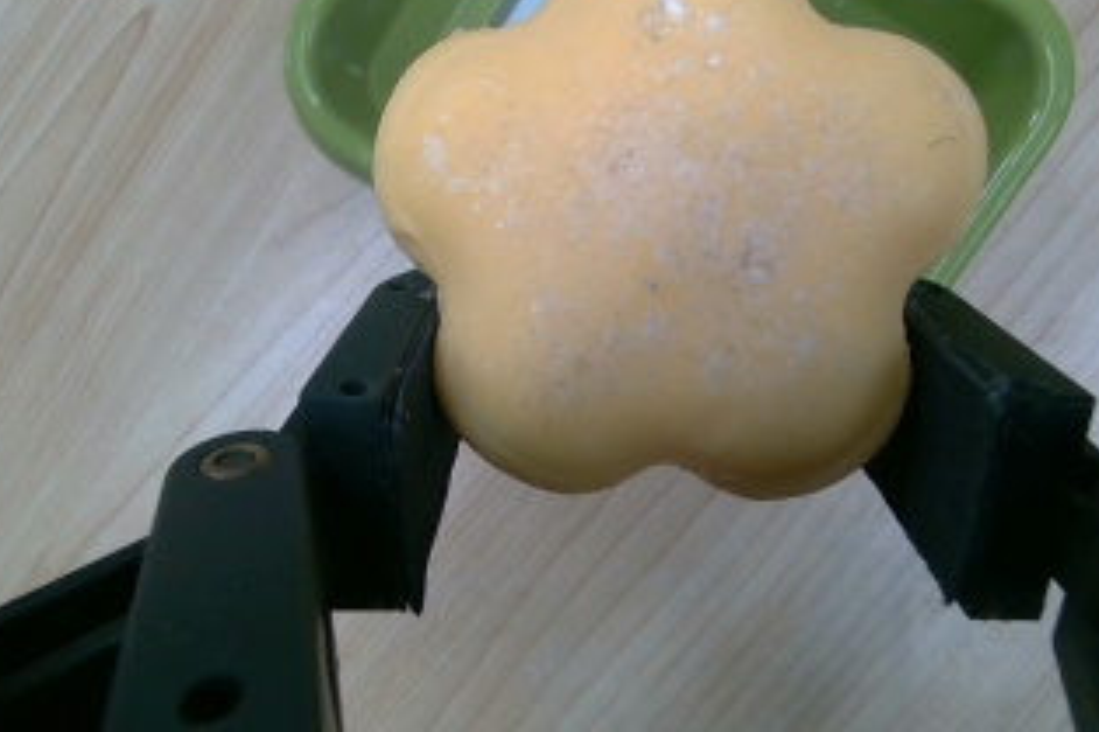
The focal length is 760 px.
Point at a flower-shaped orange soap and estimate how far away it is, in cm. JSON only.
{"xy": [677, 169], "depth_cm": 7.3}
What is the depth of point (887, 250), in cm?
7.5
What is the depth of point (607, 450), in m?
0.077
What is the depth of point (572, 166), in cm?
7.4
